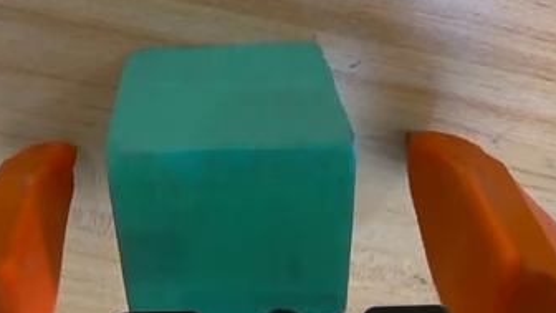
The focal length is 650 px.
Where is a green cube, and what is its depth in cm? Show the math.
Position in the image: (229, 144)
Edges: (111, 190), (353, 178)
Size in pixels = sqrt((353 - 111)**2 + (190 - 178)**2) = 242 px
Physical size ~ 3.9 cm
Distance from the camera = focal length * physical size / size in pixels = 650 * 3.9 / 242 = 10.5 cm
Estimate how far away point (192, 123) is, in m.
0.110
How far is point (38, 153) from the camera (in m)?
0.135
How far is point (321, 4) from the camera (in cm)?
13.2
